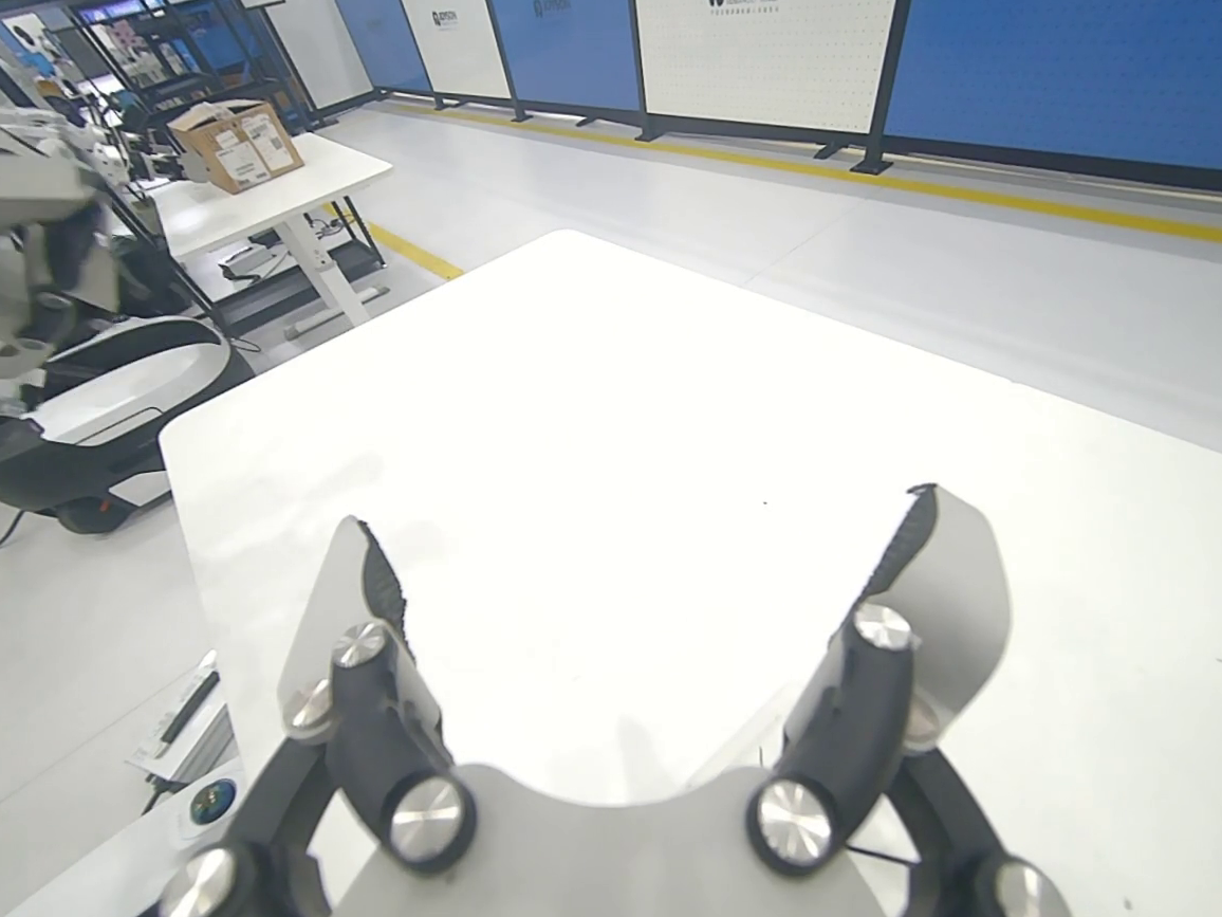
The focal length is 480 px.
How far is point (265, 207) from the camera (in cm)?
122.6
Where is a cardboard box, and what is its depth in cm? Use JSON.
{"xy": [241, 138], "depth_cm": 129.7}
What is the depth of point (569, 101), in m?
3.12
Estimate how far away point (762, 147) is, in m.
2.40
